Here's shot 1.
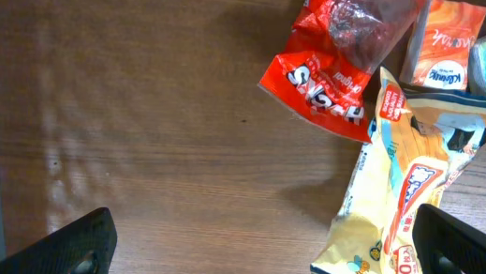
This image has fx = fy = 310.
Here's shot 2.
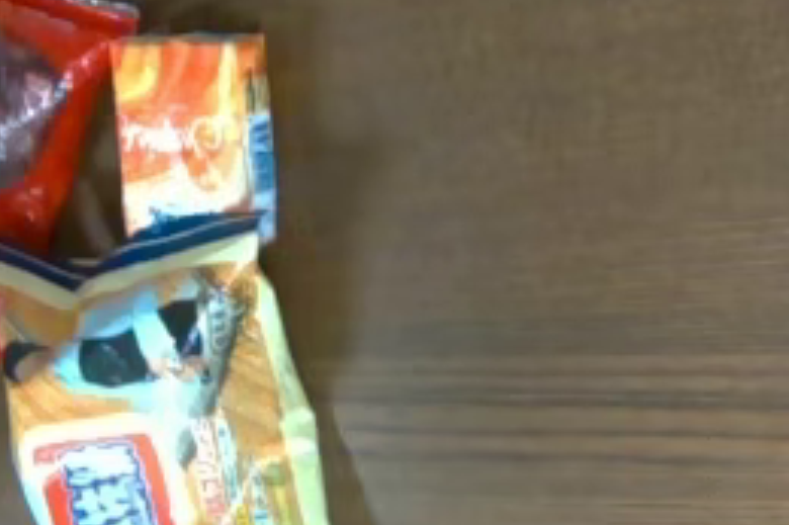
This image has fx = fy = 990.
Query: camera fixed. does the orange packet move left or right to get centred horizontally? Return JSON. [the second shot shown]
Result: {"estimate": "right"}
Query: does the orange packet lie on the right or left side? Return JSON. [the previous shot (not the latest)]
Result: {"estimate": "right"}
